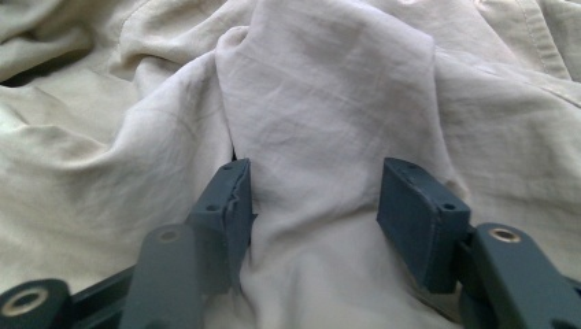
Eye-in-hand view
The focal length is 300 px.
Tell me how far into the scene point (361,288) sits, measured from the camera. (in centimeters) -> 9.2 centimeters.
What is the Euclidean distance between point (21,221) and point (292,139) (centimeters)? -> 9.4 centimeters.
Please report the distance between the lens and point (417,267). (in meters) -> 0.079 meters.
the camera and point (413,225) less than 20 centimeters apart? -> Yes.
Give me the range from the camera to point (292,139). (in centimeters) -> 11.5 centimeters.
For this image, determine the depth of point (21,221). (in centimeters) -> 9.6 centimeters.
